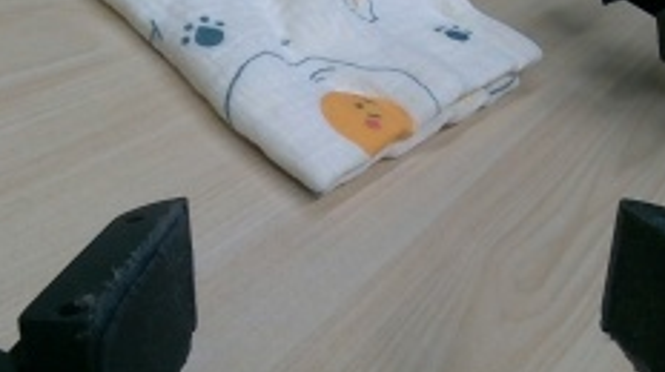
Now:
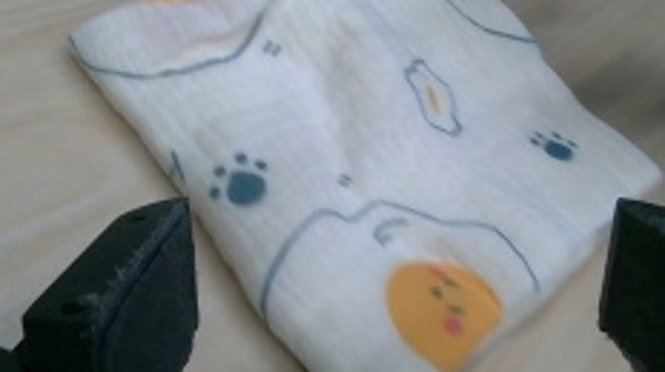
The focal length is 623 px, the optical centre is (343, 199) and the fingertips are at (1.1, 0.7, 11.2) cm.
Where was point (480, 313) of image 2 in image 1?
[394, 119]
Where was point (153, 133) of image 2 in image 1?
[135, 9]
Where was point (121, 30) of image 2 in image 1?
out of view
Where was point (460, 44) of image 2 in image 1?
out of view
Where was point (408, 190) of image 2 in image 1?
[335, 49]
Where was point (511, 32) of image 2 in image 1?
out of view
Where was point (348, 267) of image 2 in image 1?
[290, 86]
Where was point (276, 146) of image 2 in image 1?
[231, 14]
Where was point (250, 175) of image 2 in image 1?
[212, 29]
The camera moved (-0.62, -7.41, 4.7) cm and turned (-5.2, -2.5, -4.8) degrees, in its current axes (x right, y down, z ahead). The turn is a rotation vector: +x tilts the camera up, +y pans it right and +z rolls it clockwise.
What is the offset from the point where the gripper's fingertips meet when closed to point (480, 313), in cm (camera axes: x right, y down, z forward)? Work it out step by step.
In image 1: (394, 119)
Lens distortion: small
Corrected for the turn = (394, 119) rotated by (5.2, 2.5, 4.8) degrees = (432, 66)
Parallax in y = 66 − 313 = -247 px
Pixels from centre = 66 − 199 = -133 px
Depth = (focal length × move down − pixels from centre × move ahead) / parallax = (623 × (-7.41) − (-133) × 4.7) / (-247) = (-4616.43 − (-625.1)) / (-247) = -3991.33 / (-247) = 16.2 cm
Right of the camera = (x − centre x) × depth / focal length = (480 − 343) × 16.2 / 623 = 3.6 cm
Down from the camera = (y − centre y) × depth / focal length = (313 − 199) × 16.2 / 623 = 3.0 cm
Offset = (right, down, depth) − fingertips = (3.6, 3.0, 16.2) − (1.1, 0.7, 11.2) = (2.5, 2.3, 5.0) cm
Between the fingers? no
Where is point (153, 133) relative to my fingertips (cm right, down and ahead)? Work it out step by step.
In image 1: (135, 9)
Lens distortion: small
Corrected for the turn = (135, 9) rotated by (5.2, 2.5, 4.8) degrees = (178, -68)
Parallax in y = -68 − 133 = -201 px
Pixels from centre = -68 − 199 = -267 px
Depth = (focal length × move down − pixels from centre × move ahead) / parallax = (623 × (-7.41) − (-267) × 4.7) / (-201) = (-4616.43 − (-1254.9)) / (-201) = -3361.53 / (-201) = 16.7 cm
Right of the camera = (x − centre x) × depth / focal length = (153 − 343) × 16.7 / 623 = -5.1 cm
Down from the camera = (y − centre y) × depth / focal length = (133 − 199) × 16.7 / 623 = -1.8 cm
Offset = (right, down, depth) − fingertips = (-5.1, -1.8, 16.7) − (1.1, 0.7, 11.2) = (-6.2, -2.5, 5.5) cm
Between the fingers? no
